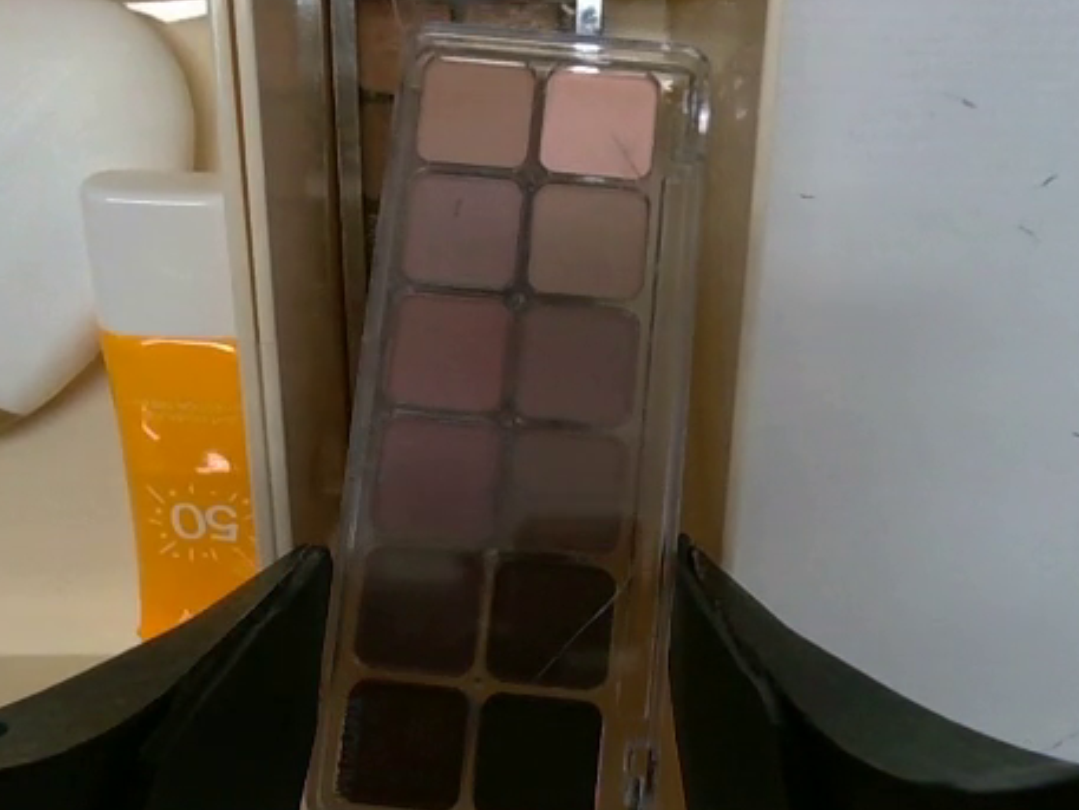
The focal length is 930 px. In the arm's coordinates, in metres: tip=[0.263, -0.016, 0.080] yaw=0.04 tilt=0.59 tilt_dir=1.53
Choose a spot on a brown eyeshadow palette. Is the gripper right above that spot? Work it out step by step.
Brown eyeshadow palette: pixel (525, 367)
Spot straight below the gripper: (499, 565)
Offset right in the picture: about 0.004 m
Offset up in the picture: about 0.032 m
Picture right, in the arm's axes = (cos(yaw), sin(yaw)) = (cos(0.04), sin(0.04)) = (0.999, 0.040)
Picture up, in the arm's axes = (-sin(yaw), cos(yaw)) = (-0.040, 0.999)
Move = offset right * picture right + offset up * picture up = 0.004 * (0.999, 0.040) + 0.032 * (-0.040, 0.999) = (0.003, 0.032) m
New position = tip + move = (0.263, -0.016) + (0.003, 0.032) = (0.266, 0.016) m
Distance to move = sqrt(0.003^2 + 0.032^2) = 0.032 m
Lined up (within 0.02 m)? 0.032 >= 0.02, so no
